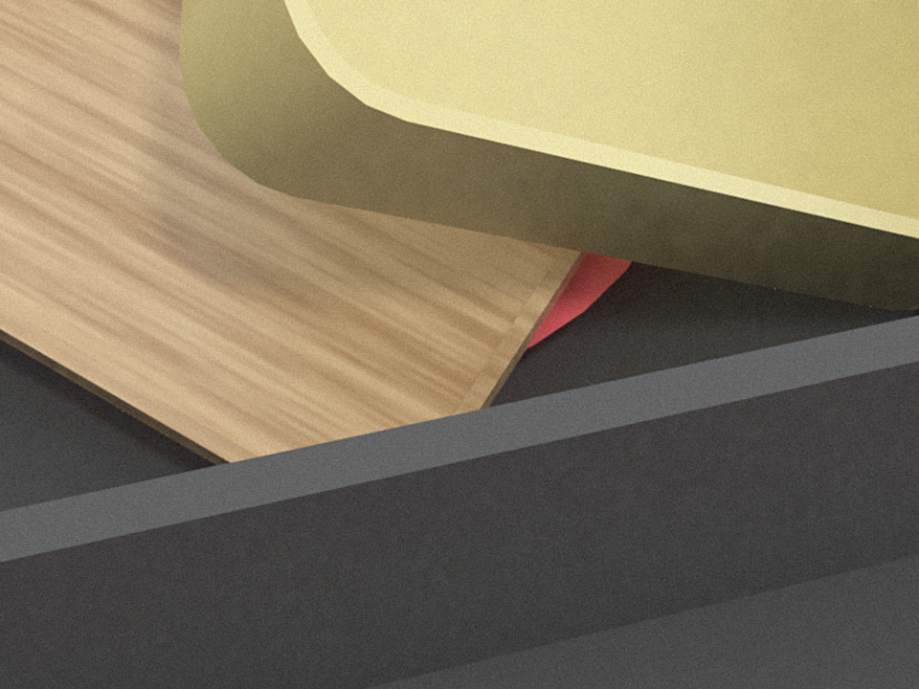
Query: Estimate depth: the point at 645,282. Measure in centimeters. Just the number.
Result: 51.1
Query: The point at 303,655 or the point at 349,329, farther from camera?
Result: point at 349,329
Query: For this image, determine the depth of the point at 208,409. Measure in centimeters. Just the number.
Result: 44.8
Query: Depth reading at the point at 736,15 (centimeters)? Just the number.
Result: 48.3
Query: How far away does the point at 443,268 sit from the point where this was shot (centimeters)? Just the number.
Result: 47.4
Query: How far do you reckon the point at 645,282 is from the point at 443,268 (centimeters)? Just the number.
Result: 8.2
Query: At what distance from the camera does the point at 209,465 appear (centimeters)? Just the number.
Result: 47.0
